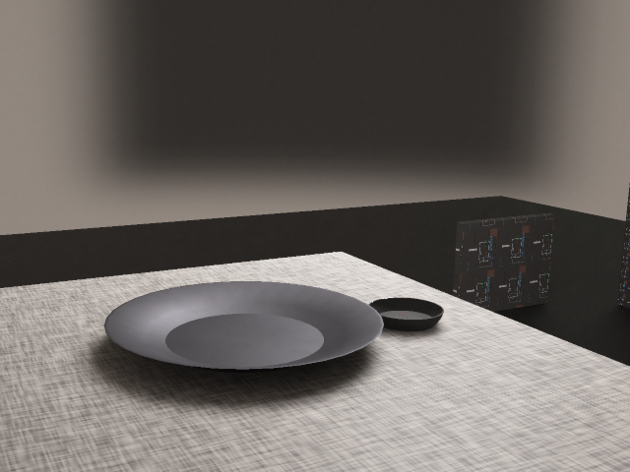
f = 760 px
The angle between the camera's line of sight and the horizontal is 12 deg.
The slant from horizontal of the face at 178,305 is 24 deg.
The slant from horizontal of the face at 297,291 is 24 deg.
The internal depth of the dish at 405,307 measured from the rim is 1.3 centimetres.
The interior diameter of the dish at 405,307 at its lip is 7.6 centimetres.
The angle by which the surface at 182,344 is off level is 0 deg.
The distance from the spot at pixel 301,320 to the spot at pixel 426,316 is 13.6 centimetres.
